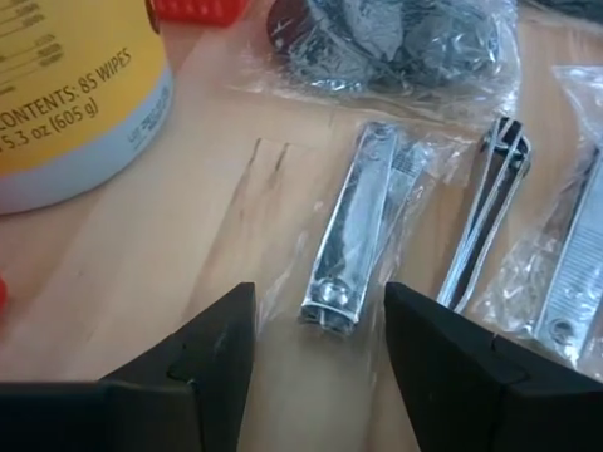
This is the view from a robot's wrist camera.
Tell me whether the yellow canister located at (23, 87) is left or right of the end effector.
Left.
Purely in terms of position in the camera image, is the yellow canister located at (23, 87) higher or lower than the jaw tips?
Higher.
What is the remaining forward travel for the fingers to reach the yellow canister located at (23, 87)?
14 mm.
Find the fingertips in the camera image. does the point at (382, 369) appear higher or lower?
Lower.
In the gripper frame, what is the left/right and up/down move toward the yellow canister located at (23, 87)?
79 mm left; 55 mm up.
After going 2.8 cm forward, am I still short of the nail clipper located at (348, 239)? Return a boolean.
False
